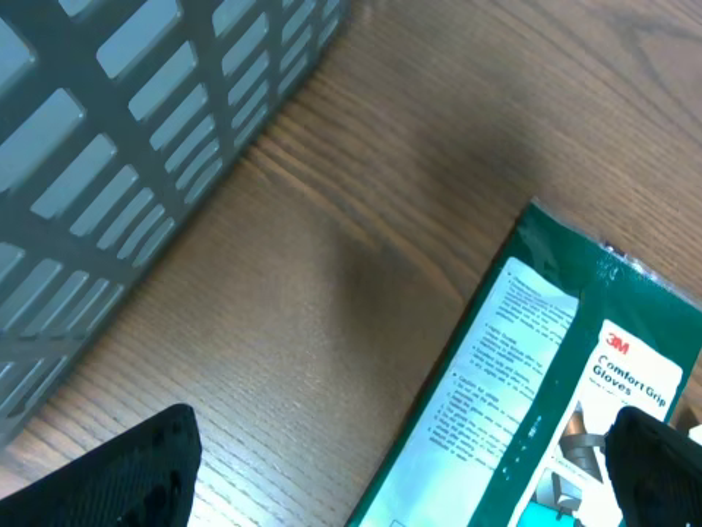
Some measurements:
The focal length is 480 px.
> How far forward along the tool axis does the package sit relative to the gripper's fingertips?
roughly 163 mm
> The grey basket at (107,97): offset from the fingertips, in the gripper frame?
left: 73 mm, up: 58 mm, forward: 54 mm
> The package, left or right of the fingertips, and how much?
right: 106 mm
